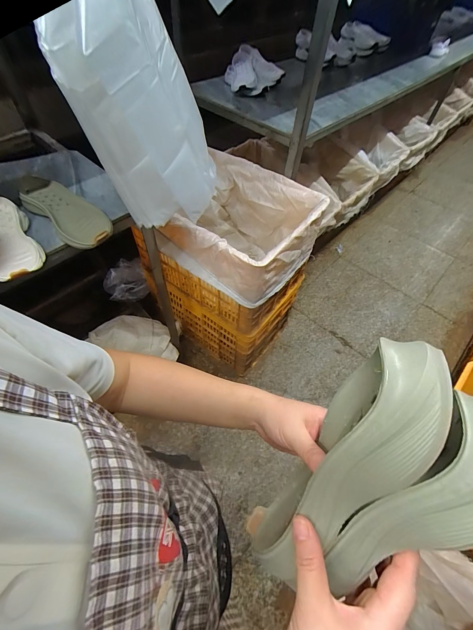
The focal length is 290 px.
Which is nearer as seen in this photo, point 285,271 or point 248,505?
point 285,271

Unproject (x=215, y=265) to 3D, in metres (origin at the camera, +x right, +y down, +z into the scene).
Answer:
(-0.071, -0.167, 0.980)

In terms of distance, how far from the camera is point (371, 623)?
185 millimetres

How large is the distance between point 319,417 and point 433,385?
0.155 m

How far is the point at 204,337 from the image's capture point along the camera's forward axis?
5.034 ft

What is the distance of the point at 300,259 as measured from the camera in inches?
44.79

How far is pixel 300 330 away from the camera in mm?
1724

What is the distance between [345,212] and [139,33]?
5.034 ft

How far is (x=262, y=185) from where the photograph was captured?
3.887ft

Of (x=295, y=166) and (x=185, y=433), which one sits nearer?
(x=295, y=166)

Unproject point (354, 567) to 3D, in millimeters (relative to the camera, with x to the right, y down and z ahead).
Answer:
(91, 194, 221)

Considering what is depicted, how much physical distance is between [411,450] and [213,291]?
3.309 ft

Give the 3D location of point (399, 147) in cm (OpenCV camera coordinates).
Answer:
(117.1, -121.1, 207.1)

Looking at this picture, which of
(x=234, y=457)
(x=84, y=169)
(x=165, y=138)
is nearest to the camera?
(x=165, y=138)

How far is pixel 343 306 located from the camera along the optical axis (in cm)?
186.8

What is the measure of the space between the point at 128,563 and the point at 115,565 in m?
0.011

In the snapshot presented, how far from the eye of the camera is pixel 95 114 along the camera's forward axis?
0.482 meters

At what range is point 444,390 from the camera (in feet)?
0.552

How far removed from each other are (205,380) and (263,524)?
188 millimetres

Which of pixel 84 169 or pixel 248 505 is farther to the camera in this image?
pixel 248 505

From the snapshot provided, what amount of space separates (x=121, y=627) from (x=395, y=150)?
2684 millimetres

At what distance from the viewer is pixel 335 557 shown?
227 millimetres

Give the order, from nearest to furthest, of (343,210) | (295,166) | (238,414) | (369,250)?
(238,414) < (295,166) < (343,210) < (369,250)
